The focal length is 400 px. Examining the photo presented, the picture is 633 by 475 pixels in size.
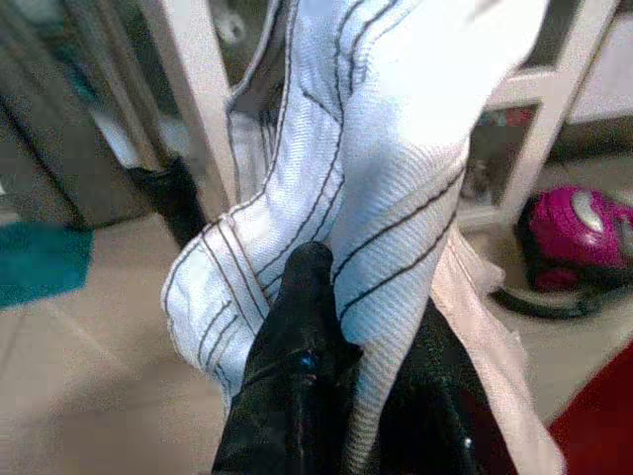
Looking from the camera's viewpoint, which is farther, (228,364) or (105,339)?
(105,339)

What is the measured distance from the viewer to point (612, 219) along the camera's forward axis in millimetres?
825

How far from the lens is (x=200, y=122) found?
700 millimetres

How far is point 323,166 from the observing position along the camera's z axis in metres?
0.102

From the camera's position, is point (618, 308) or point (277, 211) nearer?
point (277, 211)

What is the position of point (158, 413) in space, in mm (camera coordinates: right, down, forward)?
(-335, 378, 841)

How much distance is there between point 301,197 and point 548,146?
90.4cm

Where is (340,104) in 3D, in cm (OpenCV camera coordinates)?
(0.5, -2.6, 8.1)

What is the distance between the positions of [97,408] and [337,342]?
1.000 m

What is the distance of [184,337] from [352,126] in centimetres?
9.0

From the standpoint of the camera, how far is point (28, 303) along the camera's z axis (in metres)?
1.039

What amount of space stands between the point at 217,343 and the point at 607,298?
100.0 centimetres

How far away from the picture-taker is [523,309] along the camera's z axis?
875 millimetres

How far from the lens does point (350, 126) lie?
0.065 metres

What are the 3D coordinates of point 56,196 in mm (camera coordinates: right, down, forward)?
(-664, -95, 1014)

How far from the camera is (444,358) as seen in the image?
0.189 ft

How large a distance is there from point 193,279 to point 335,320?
0.071 meters

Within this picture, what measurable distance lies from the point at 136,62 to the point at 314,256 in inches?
6.49

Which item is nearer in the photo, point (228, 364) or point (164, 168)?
point (228, 364)

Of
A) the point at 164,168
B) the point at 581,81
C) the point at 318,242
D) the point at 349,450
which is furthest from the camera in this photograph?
the point at 581,81

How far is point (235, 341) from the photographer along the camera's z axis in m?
0.118

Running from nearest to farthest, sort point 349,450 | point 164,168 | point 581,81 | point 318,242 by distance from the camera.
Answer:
point 349,450 → point 318,242 → point 164,168 → point 581,81

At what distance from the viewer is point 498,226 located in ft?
3.351
